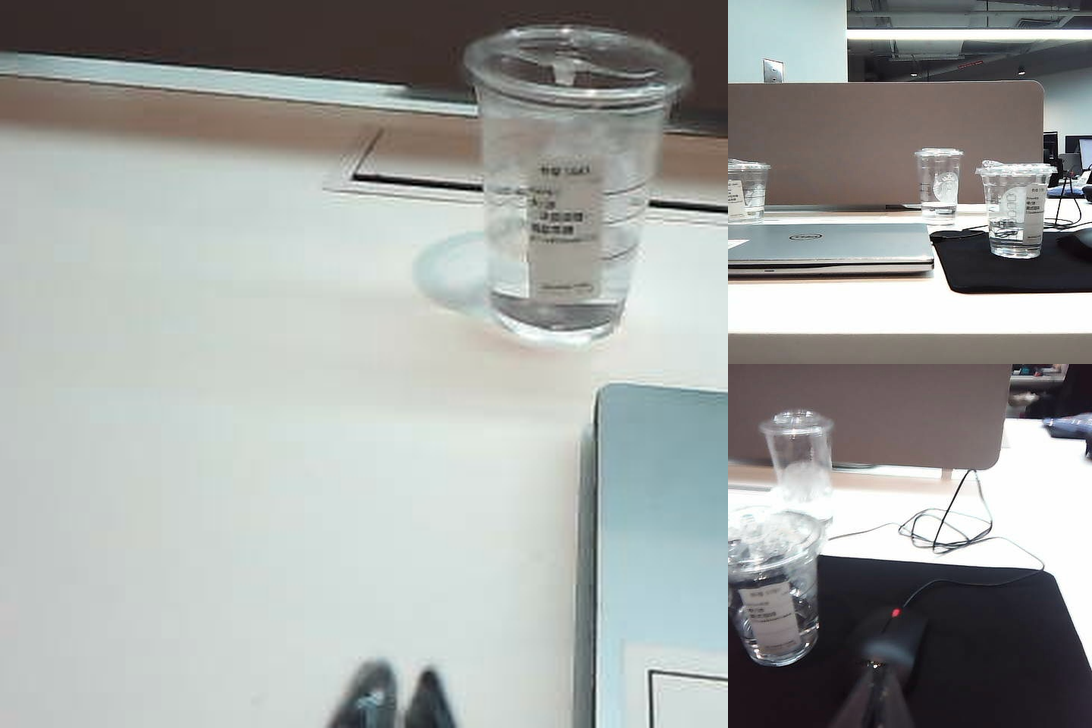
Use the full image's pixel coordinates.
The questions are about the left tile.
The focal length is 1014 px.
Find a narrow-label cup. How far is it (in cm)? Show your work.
Location: (572, 180)
Edges: (576, 28), (576, 337)
Apparent size = 337 - 28 = 309 px
Real size ~ 13.8 cm
Depth = focal length * real size / apparent size = 1014 * 13.8 / 309 = 45.3 cm
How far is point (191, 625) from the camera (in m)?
0.306
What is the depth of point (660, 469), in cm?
35.4
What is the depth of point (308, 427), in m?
0.396
